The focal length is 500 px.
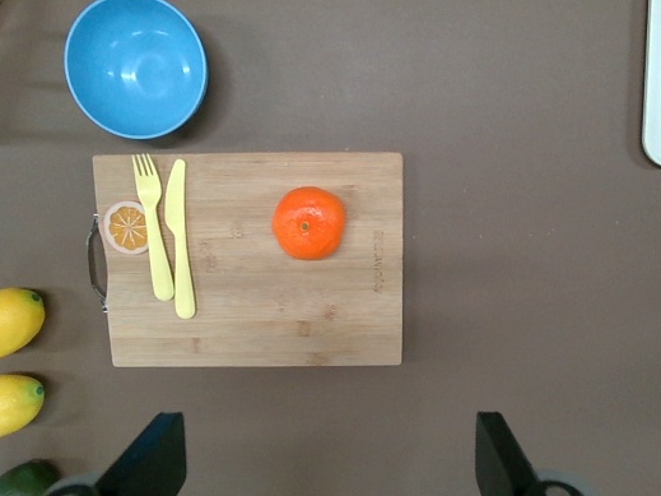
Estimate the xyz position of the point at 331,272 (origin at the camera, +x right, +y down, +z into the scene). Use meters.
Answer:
(0.002, 0.026, 0.546)

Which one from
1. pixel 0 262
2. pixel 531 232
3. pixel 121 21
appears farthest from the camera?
pixel 0 262

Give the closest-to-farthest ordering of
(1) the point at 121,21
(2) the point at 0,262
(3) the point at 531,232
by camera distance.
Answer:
1. (1) the point at 121,21
2. (3) the point at 531,232
3. (2) the point at 0,262

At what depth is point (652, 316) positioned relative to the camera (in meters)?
0.548

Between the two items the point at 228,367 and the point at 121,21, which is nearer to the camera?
the point at 121,21

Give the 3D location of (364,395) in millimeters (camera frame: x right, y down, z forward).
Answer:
(41, 174, 584)

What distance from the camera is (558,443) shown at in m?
0.582

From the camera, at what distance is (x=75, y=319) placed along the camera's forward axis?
0.588 meters

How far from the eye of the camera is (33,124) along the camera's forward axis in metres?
0.549

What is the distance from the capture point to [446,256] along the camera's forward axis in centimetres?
54.9

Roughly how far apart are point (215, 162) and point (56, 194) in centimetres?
18.6

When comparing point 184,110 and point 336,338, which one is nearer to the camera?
point 184,110

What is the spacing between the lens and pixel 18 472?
1.951ft

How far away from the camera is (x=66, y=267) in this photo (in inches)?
22.71

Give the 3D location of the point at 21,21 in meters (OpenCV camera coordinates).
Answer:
(-0.324, -0.238, 0.530)

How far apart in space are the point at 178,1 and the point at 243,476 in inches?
21.45

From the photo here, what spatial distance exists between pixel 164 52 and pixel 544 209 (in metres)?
0.439

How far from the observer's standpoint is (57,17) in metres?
0.527

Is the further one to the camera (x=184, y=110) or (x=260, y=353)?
(x=260, y=353)

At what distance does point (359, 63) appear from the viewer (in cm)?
51.6

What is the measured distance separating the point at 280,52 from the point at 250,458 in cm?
47.0

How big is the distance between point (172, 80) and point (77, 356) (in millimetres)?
337

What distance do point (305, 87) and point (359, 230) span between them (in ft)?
0.535
